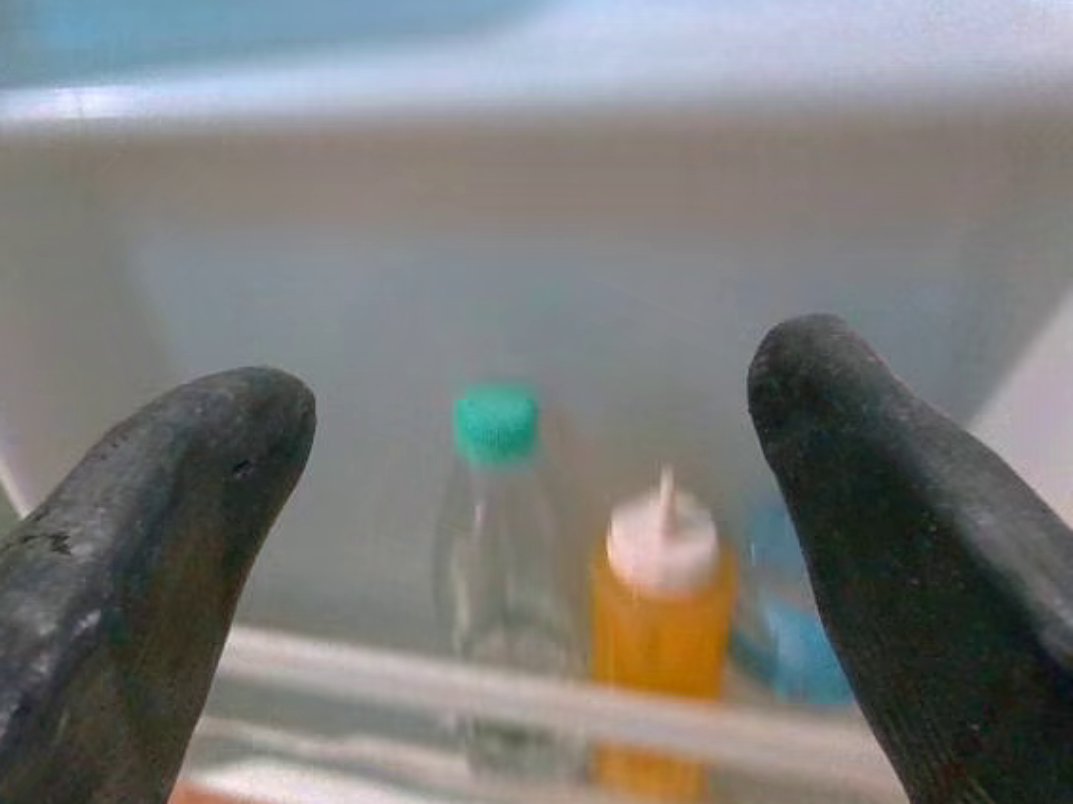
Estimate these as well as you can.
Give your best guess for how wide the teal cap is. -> ~27 mm
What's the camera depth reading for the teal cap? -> ~242 mm
